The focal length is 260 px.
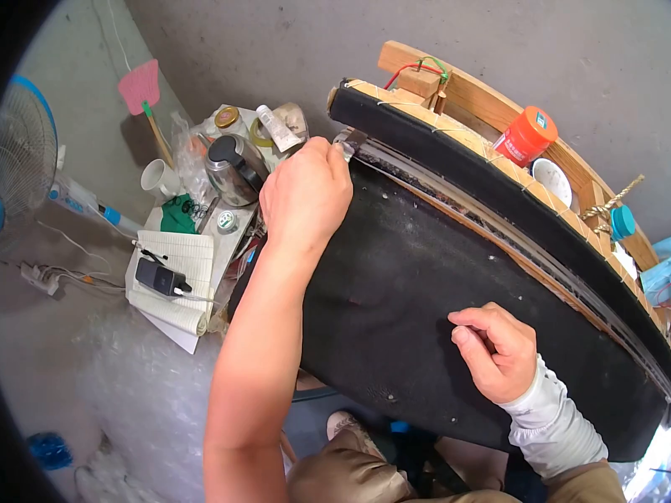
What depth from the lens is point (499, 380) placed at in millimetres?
170

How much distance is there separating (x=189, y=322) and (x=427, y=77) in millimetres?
587

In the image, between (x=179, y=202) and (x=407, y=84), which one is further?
(x=179, y=202)

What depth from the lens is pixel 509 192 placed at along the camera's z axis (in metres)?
0.18

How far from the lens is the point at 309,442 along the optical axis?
0.53 meters

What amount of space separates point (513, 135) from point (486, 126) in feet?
0.37

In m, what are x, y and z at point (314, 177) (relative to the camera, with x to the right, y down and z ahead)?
(-0.018, -0.062, 0.209)

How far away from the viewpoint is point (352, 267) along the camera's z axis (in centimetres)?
25.3

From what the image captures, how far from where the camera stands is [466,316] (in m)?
0.20

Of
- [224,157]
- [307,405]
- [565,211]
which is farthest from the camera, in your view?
[307,405]

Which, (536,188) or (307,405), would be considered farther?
(307,405)

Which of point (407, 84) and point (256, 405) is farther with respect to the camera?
point (407, 84)

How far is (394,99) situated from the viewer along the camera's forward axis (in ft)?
0.65

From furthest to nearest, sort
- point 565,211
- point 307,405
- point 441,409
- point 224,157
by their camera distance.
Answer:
point 307,405
point 224,157
point 441,409
point 565,211

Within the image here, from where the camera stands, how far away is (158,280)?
45.0 centimetres

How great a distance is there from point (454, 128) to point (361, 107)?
8.6cm

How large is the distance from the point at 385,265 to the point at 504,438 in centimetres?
26.8

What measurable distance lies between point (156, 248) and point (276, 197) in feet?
1.59

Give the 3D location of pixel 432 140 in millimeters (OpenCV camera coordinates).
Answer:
(81, -96, 194)

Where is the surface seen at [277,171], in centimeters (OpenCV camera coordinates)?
(-5.4, -7.2, 22.4)

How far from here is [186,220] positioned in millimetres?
528

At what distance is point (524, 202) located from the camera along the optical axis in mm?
181

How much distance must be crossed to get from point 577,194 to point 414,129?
0.29m
